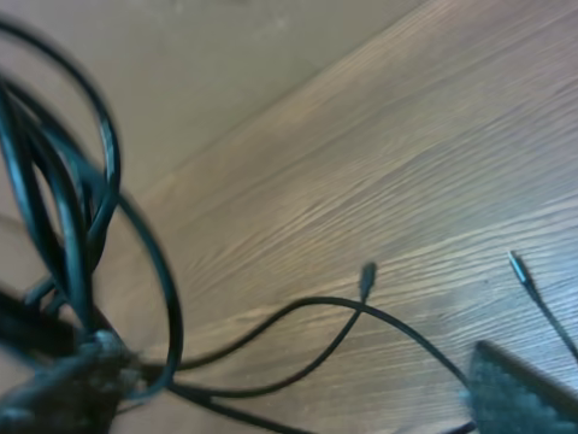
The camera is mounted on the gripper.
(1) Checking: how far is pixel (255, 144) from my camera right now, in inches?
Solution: 27.5
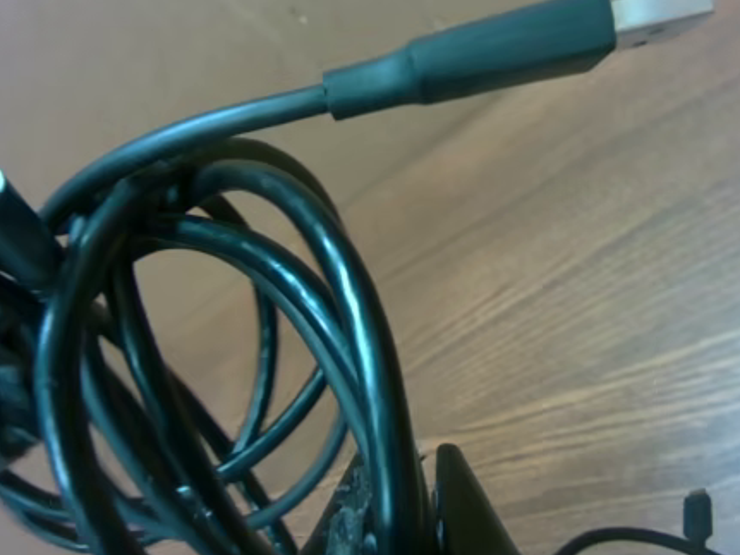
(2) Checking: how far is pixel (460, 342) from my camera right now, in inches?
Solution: 21.3
